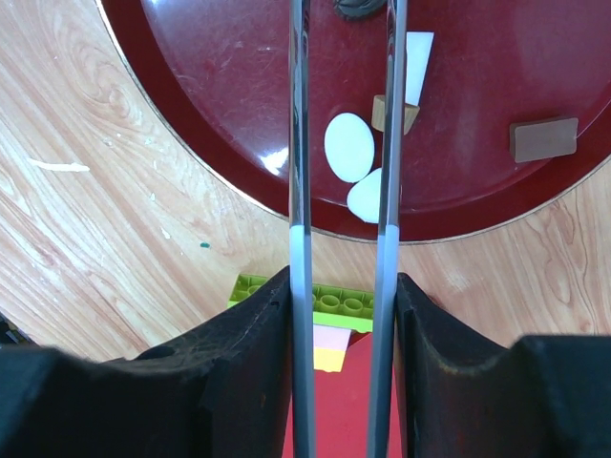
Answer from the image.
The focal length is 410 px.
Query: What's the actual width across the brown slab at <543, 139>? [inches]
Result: 1 inch
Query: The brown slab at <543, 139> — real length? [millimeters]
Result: 38 millimeters
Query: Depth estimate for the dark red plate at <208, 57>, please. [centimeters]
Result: 22 centimeters
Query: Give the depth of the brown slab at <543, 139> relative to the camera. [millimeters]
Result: 233 millimeters
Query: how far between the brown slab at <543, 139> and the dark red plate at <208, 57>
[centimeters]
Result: 19 centimeters
